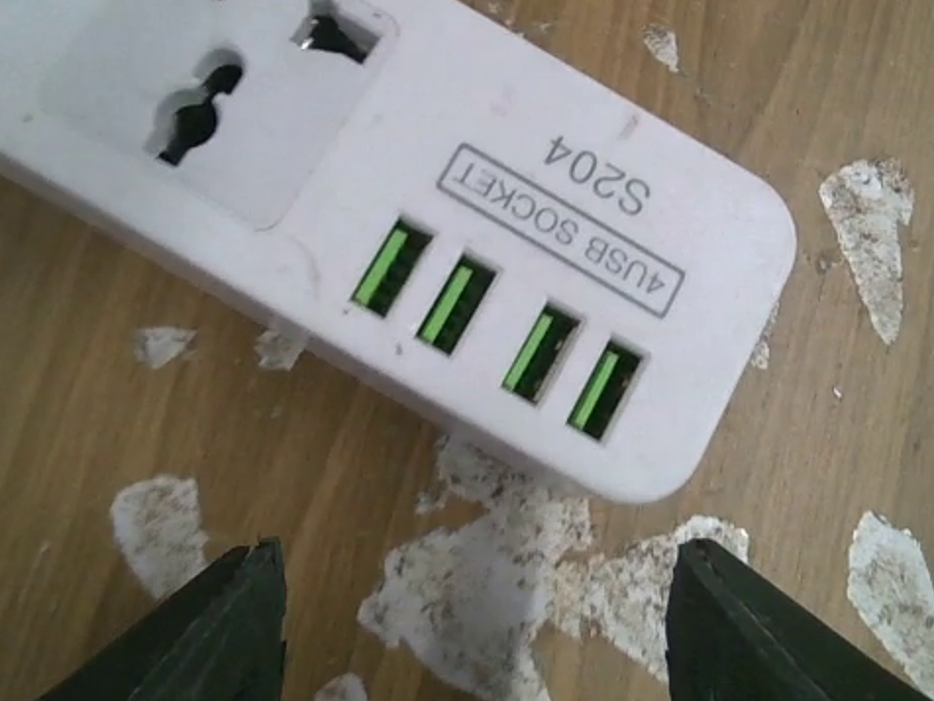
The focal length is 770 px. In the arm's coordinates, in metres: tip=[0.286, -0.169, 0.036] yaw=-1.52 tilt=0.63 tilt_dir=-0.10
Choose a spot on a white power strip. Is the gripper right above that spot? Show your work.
White power strip: pixel (104, 14)
Spot straight below the gripper: (458, 563)
Gap right in the picture ≈ -0.046 m
Gap up in the picture ≈ 0.072 m
Picture right, in the arm's axes = (cos(yaw), sin(yaw)) = (cos(-1.52), sin(-1.52)) = (0.051, -0.999)
Picture up, in the arm's axes = (-sin(yaw), cos(yaw)) = (0.999, 0.051)
Move = gap right * picture right + gap up * picture up = -0.046 * (0.051, -0.999) + 0.072 * (0.999, 0.051) = (0.070, 0.050) m
Target = tip + move = (0.286, -0.169) + (0.070, 0.050) = (0.356, -0.119) m
Distance to move = sqrt(0.070^2 + 0.050^2) = 0.086 m
Lined up (within 0.02 m)? 0.086 >= 0.02, so no
